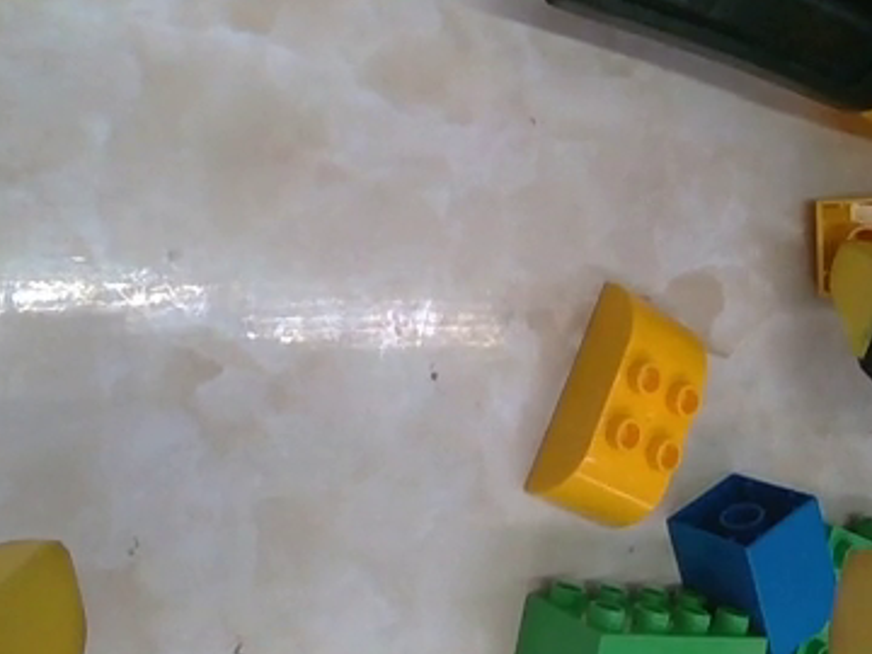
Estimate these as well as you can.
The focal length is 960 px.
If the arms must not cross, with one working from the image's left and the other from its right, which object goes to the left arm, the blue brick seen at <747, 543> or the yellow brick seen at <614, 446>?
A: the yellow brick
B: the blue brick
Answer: A: the yellow brick
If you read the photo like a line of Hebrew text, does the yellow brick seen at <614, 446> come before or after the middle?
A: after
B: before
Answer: B: before
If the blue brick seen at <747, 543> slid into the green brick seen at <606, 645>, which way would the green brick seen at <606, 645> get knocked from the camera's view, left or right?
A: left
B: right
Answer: A: left
